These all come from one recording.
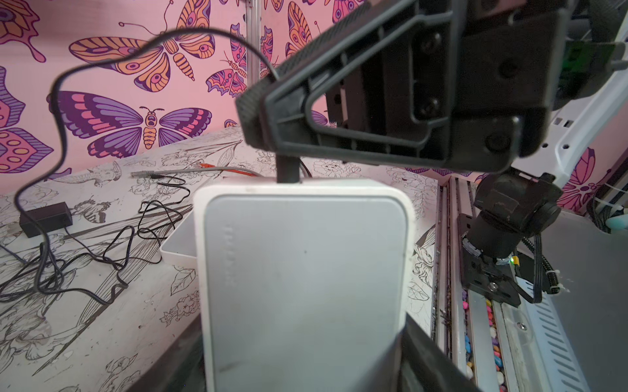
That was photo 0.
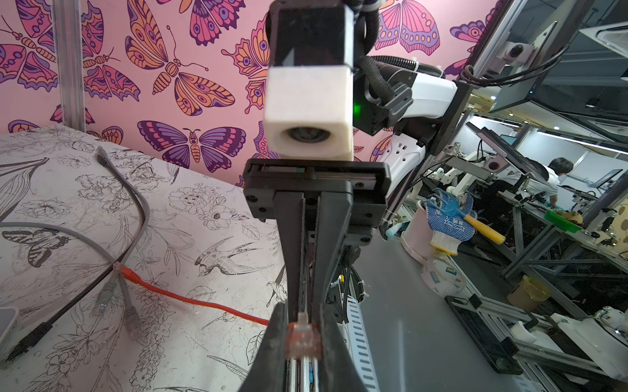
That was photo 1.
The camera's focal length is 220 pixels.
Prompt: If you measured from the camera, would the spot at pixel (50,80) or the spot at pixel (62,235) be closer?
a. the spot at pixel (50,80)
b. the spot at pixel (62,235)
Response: b

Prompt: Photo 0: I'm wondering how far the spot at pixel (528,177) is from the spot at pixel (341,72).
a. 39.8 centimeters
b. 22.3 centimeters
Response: a

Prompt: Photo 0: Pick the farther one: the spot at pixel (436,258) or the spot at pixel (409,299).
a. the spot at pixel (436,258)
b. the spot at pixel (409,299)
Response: a

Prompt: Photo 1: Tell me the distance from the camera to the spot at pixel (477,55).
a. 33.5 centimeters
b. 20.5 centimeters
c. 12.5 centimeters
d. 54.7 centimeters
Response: d

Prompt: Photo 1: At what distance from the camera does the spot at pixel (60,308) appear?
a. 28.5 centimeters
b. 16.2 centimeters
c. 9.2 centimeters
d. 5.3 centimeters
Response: a

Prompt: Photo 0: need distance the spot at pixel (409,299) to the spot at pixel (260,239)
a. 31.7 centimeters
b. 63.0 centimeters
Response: a

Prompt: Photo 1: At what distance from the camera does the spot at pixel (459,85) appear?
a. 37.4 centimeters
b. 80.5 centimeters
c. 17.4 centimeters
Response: a

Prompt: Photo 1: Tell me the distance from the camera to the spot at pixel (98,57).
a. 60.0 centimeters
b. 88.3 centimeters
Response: a

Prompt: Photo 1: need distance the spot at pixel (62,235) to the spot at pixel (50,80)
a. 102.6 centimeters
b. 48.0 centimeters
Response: b

